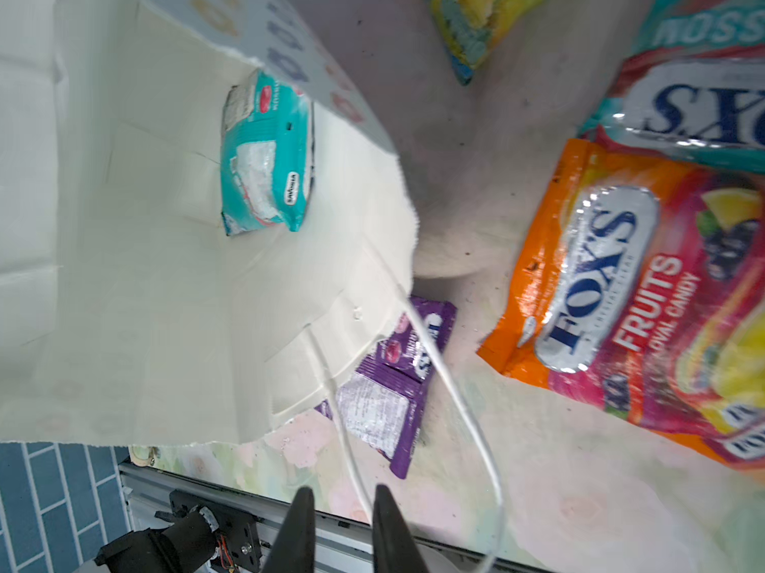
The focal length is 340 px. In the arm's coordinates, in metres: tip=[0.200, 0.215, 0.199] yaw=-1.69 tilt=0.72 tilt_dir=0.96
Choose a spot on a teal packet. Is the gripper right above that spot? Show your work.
Teal packet: at (266, 122)
Going straight down, the gripper lands at: (494, 351)
Error right in the image: about -0.167 m
Error up in the image: about 0.158 m
Image right, in the arm's axes = (cos(yaw), sin(yaw)) = (cos(-1.69), sin(-1.69)) = (-0.119, -0.993)
Image up, in the arm's axes = (-sin(yaw), cos(yaw)) = (0.993, -0.119)
Move = error right * image right + error up * image up = -0.167 * (-0.119, -0.993) + 0.158 * (0.993, -0.119) = (0.177, 0.147) m
Target = tip + move = (0.200, 0.215) + (0.177, 0.147) = (0.377, 0.362) m
Distance to move = sqrt(0.177^2 + 0.147^2) = 0.230 m
Lined up (within 0.02 m)? 0.230 >= 0.02, so no
